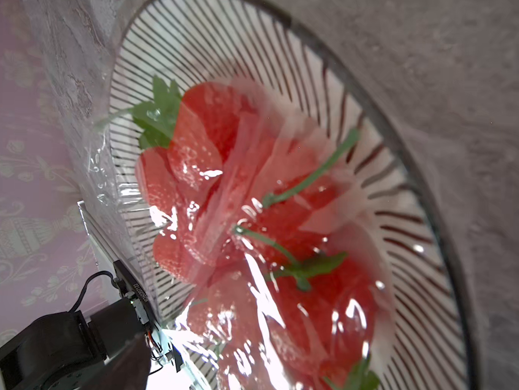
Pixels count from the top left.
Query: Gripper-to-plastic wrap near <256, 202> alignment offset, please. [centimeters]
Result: 0.6 centimetres to the left / 4.9 centimetres up
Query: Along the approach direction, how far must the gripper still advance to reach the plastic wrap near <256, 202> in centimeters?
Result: Approx. 1.9 centimetres
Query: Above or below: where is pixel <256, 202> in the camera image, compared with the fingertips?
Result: Above
